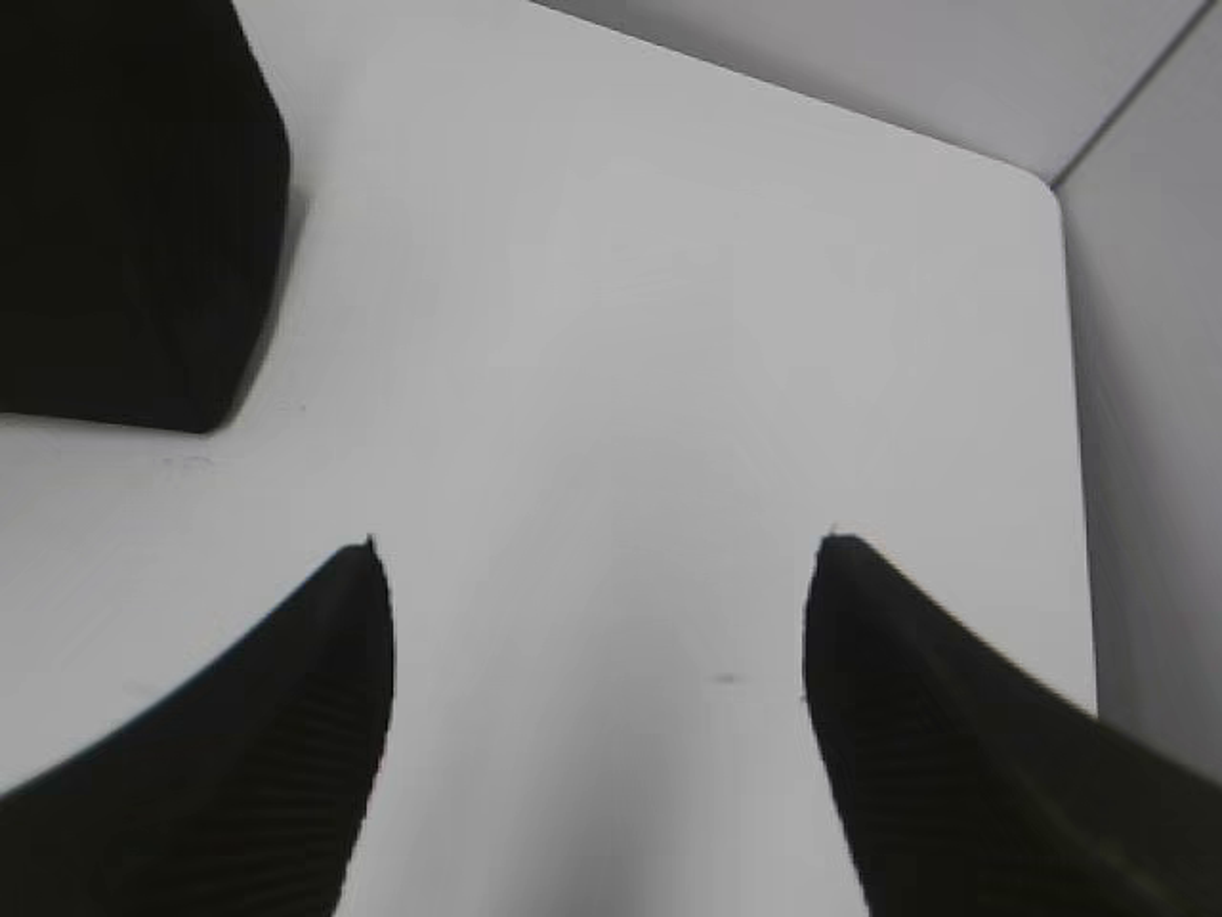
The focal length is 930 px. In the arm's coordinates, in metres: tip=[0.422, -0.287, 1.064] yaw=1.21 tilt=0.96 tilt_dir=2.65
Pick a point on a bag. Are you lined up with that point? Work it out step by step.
Bag: at (134, 211)
Spot straight below the gripper: (460, 850)
Offset right in the image ≈ -0.131 m
Offset up in the image ≈ 0.188 m
Image right, in the arm's axes = (cos(yaw), sin(yaw)) = (cos(1.21), sin(1.21)) = (0.353, 0.936)
Image up, in the arm's axes = (-sin(yaw), cos(yaw)) = (-0.936, 0.353)
Move = offset right × image right + offset up × image up = -0.131 × (0.353, 0.936) + 0.188 × (-0.936, 0.353) = (-0.222, -0.056) m
New position = tip + move = (0.422, -0.287) + (-0.222, -0.056) = (0.200, -0.343) m
Length of the move = √((-0.222)² + (-0.056)²) = 0.229 m
Lined up (within 0.02 m)? 0.229 ≥ 0.02, so no
